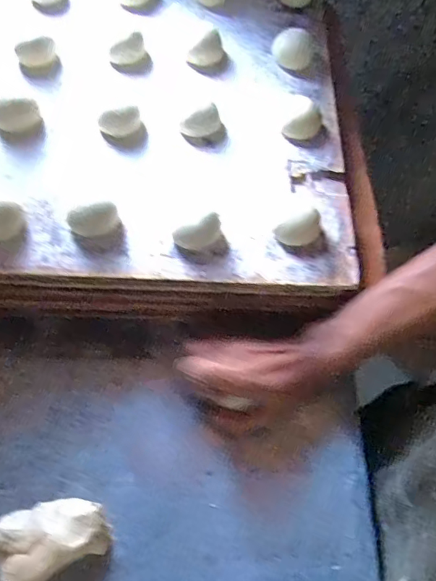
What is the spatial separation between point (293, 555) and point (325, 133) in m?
0.403

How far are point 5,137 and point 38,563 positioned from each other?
392 mm

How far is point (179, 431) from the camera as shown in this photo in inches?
17.48

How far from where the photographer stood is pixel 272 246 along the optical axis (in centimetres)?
45.8

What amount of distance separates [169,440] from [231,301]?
141 millimetres

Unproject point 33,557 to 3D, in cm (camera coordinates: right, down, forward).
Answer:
(-14.5, 21.0, 36.4)

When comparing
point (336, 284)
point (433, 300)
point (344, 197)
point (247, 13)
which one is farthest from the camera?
point (247, 13)

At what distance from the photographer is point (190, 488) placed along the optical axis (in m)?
0.425

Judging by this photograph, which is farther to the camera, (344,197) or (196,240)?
(344,197)

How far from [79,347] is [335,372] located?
24.3 centimetres

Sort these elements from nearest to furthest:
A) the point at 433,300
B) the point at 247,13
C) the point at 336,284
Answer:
the point at 433,300, the point at 336,284, the point at 247,13

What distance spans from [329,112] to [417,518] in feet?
1.303

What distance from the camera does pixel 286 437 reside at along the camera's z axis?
1.489ft

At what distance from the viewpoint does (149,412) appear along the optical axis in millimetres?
447

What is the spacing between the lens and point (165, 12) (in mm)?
601

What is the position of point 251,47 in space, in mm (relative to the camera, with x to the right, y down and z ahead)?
(35, -272, 579)

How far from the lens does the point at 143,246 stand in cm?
44.2

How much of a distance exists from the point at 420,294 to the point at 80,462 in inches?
12.68

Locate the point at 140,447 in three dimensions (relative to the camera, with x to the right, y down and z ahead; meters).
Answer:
(-0.072, 0.144, 0.436)

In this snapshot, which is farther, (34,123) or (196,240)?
(34,123)

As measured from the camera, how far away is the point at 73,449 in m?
0.427

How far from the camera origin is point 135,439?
1.435 feet

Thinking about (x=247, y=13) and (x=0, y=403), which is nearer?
(x=0, y=403)
